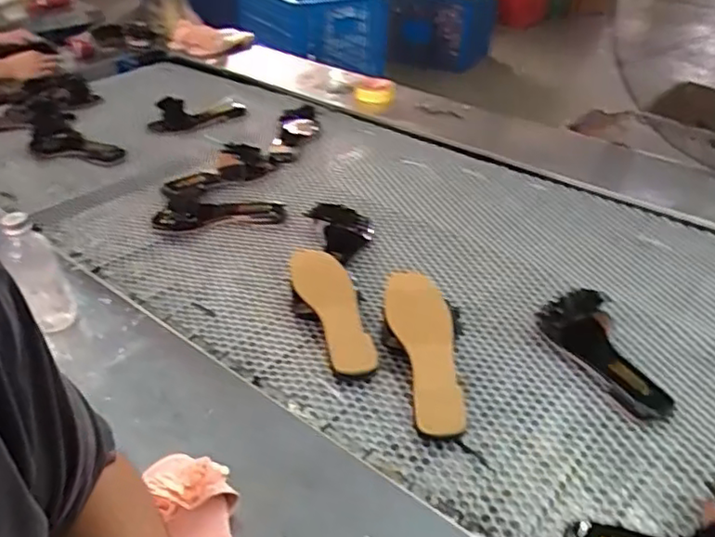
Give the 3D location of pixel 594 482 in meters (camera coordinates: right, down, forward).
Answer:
(0.270, 0.244, 0.710)

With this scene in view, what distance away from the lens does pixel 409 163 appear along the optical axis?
143.8 cm

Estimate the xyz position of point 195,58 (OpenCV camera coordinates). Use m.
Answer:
(-0.539, -0.700, 2.073)

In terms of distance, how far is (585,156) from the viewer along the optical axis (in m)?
1.418

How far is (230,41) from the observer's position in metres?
2.090

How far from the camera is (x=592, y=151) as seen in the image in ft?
4.660

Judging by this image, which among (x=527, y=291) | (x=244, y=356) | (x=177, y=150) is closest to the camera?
(x=244, y=356)

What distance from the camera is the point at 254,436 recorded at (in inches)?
27.71

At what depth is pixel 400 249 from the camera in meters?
1.112

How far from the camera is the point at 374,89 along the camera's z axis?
169.8cm

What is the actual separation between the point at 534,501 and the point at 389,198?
2.462 feet

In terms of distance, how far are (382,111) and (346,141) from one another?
18.5 centimetres

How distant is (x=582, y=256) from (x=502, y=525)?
580 millimetres

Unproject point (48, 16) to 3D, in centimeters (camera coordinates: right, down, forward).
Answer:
(-123.1, -100.5, 248.3)

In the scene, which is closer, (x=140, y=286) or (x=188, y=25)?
(x=140, y=286)

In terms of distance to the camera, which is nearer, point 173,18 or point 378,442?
point 378,442

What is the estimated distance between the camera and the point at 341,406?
2.619ft

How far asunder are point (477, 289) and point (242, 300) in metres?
0.382

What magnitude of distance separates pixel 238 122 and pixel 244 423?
1.068m

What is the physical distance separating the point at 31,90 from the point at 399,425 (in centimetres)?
154.3

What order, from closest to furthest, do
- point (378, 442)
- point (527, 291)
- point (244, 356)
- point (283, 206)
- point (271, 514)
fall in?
point (271, 514), point (378, 442), point (244, 356), point (527, 291), point (283, 206)

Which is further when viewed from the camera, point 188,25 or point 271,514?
point 188,25

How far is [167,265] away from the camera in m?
1.062
